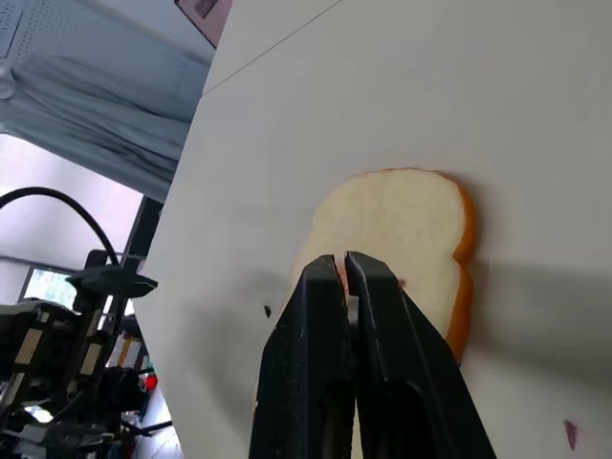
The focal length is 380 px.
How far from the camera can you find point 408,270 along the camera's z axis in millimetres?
148

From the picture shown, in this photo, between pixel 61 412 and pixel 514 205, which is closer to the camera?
pixel 514 205

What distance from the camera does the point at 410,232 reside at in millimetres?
153

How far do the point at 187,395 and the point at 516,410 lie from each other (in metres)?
0.278

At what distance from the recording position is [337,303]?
0.072m

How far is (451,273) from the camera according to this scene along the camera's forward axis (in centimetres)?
13.2

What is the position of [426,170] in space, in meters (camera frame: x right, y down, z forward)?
(0.052, -0.025, 0.157)

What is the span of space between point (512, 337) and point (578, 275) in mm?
27

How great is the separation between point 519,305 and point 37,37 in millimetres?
1450

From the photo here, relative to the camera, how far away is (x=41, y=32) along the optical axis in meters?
1.120

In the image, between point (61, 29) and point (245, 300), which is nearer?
point (245, 300)

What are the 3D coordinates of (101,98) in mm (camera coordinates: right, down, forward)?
(-633, -422, 1189)

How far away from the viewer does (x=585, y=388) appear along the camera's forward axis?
3.96 inches

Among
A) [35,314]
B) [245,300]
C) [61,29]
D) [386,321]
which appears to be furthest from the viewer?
[61,29]

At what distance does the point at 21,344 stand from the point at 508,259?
0.252 metres

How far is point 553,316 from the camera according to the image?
111 millimetres

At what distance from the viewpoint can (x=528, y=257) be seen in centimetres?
12.2

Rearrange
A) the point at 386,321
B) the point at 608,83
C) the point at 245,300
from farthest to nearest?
1. the point at 245,300
2. the point at 608,83
3. the point at 386,321

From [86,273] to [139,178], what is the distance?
43.13 inches

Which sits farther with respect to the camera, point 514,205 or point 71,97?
point 71,97

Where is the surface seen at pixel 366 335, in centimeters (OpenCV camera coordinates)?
(1.2, 1.9, 7.0)

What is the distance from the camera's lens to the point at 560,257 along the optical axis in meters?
0.114
